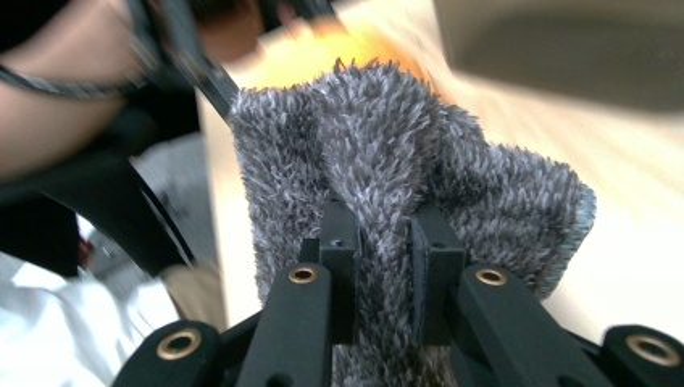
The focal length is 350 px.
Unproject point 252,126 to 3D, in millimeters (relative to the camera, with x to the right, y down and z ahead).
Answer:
(-23, -17, 91)

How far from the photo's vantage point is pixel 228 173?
0.342m

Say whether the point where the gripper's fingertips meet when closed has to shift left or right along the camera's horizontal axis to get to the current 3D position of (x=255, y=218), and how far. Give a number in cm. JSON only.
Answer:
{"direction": "left", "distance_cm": 3.3}

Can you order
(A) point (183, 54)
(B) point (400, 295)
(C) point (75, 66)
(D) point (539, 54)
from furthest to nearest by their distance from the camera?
(D) point (539, 54) → (C) point (75, 66) → (A) point (183, 54) → (B) point (400, 295)

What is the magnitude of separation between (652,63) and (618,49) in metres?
0.030

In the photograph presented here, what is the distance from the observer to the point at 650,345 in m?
0.056

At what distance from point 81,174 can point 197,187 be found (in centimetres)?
116.3

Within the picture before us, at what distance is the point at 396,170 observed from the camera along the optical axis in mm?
85

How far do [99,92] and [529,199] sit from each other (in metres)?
0.335

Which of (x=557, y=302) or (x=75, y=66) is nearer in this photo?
(x=557, y=302)

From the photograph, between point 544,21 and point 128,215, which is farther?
point 128,215

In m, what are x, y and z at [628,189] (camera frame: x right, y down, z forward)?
(0.176, -0.002, 0.214)

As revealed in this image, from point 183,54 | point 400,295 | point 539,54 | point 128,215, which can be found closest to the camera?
point 400,295

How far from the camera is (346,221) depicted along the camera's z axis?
84 millimetres

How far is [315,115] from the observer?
91 millimetres

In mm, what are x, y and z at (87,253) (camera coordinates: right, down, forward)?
(-1002, 239, 1374)

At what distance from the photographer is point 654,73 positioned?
0.264m

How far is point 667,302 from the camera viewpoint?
6.75 inches

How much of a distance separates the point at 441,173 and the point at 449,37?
0.272 metres

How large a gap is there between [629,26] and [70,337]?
553 mm

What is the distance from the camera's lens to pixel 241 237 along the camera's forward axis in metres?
0.282

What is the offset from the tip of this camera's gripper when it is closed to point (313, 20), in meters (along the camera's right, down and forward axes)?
(-0.023, -0.095, 0.067)

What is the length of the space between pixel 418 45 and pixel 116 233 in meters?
0.446

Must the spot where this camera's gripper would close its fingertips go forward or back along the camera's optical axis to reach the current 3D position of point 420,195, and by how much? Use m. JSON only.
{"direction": "back", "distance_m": 0.023}

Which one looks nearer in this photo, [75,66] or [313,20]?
[313,20]

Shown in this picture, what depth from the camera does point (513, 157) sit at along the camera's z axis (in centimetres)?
9.1

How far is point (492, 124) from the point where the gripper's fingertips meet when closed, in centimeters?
21.2
